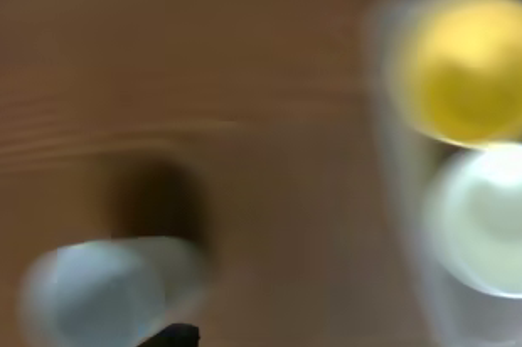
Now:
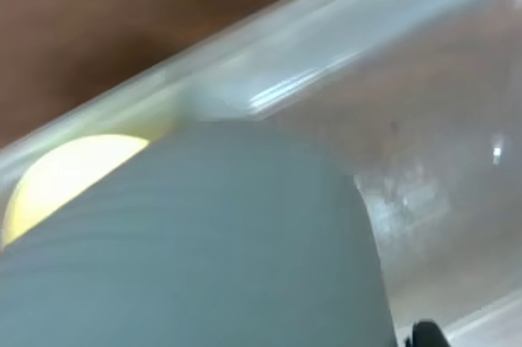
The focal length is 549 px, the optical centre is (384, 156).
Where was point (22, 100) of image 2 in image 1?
out of view
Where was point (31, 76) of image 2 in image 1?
out of view
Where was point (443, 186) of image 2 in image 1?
out of view
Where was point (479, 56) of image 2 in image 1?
out of view
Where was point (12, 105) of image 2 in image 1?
out of view
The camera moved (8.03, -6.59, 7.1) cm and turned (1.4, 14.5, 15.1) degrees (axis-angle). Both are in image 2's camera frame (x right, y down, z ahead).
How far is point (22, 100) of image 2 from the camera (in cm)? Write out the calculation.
In image 1: out of view, so can't triangulate
Depth ≈ 29.5 cm
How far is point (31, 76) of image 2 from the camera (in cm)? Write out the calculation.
In image 1: out of view, so can't triangulate
Depth ≈ 29.5 cm
